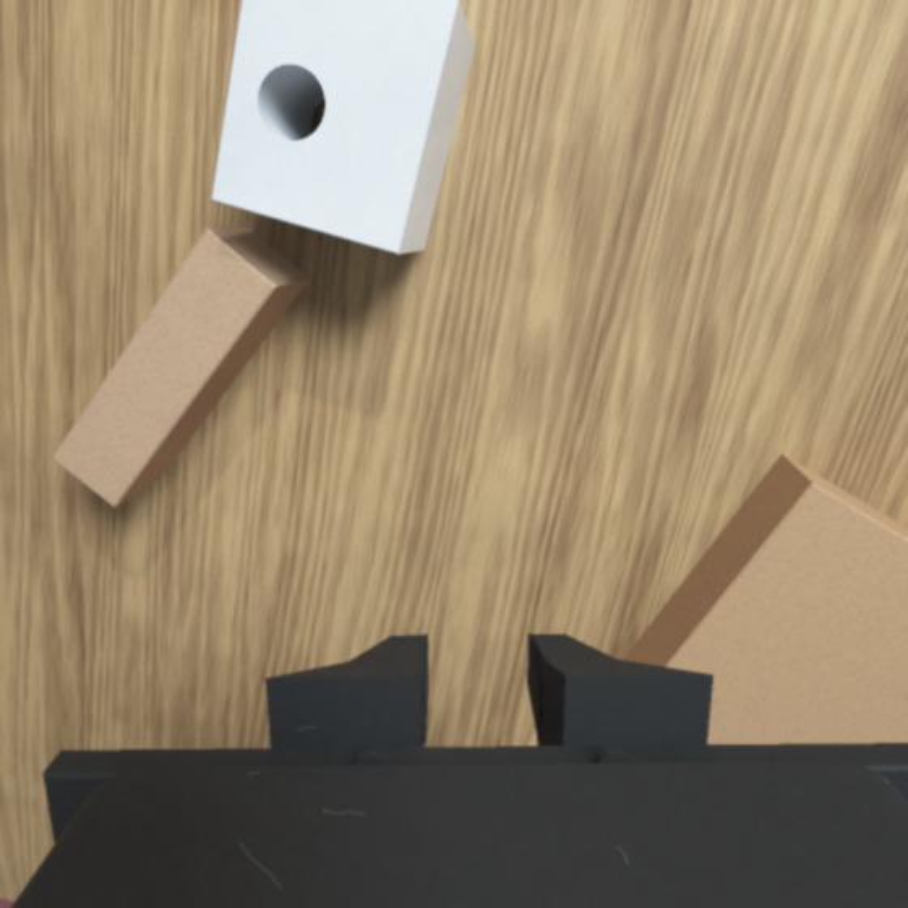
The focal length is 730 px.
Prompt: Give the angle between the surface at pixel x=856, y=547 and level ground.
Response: 0°

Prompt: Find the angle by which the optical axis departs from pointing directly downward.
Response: 18°

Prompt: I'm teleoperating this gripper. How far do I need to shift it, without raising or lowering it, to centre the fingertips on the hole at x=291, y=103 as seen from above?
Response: 13.6 centimetres

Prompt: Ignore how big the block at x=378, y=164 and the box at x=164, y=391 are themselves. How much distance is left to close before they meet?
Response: 1.2 centimetres

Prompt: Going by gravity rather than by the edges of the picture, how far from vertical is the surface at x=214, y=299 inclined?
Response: 90°

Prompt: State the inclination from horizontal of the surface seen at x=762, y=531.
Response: 89°

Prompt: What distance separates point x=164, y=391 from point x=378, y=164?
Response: 11.0 centimetres

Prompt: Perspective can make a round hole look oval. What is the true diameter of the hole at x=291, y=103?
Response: 2.0 centimetres

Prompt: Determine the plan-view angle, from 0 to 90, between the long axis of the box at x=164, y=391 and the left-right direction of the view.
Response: 50°

